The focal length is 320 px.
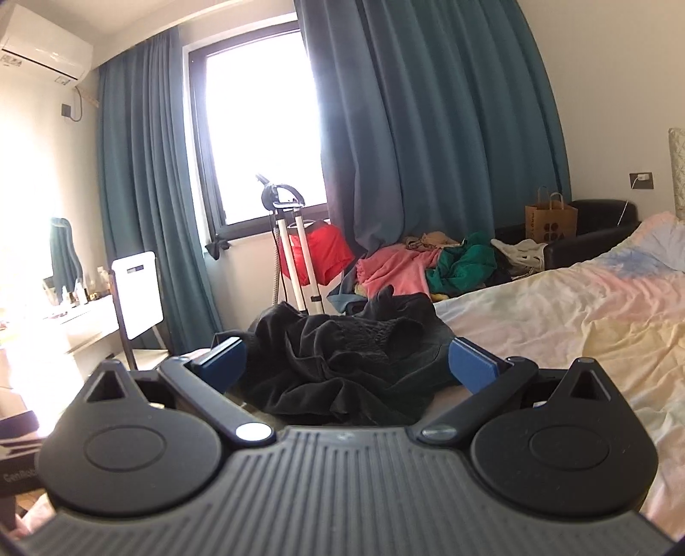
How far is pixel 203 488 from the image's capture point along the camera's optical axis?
0.039m

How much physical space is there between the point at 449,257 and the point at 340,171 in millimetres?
753

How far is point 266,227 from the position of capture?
1.840m

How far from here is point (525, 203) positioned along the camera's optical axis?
5.758 ft

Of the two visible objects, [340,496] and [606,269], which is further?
[606,269]

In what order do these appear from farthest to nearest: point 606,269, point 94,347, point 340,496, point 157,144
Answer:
point 157,144 → point 94,347 → point 606,269 → point 340,496

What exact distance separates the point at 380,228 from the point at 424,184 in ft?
1.200

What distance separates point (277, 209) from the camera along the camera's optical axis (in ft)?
4.002

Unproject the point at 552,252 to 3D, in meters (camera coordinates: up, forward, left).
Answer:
(0.062, 1.102, -0.821)

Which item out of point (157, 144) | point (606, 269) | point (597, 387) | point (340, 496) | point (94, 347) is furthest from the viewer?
point (157, 144)

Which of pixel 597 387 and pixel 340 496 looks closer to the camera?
pixel 340 496

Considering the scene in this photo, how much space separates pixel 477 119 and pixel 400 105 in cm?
46.4

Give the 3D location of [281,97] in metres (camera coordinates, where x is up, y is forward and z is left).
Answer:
(1.060, 1.761, 0.418)

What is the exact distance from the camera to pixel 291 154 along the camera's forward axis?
1824mm

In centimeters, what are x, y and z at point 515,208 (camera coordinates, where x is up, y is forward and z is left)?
(36.5, 175.5, -101.9)

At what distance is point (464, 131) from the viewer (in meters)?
1.674

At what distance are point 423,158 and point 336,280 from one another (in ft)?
2.763

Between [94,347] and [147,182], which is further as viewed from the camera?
[147,182]

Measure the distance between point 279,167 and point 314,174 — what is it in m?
0.223

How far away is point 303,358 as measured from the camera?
44.8 centimetres

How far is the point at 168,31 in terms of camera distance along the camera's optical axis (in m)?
1.491

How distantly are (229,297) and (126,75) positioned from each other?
1.824m

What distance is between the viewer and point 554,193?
1651mm
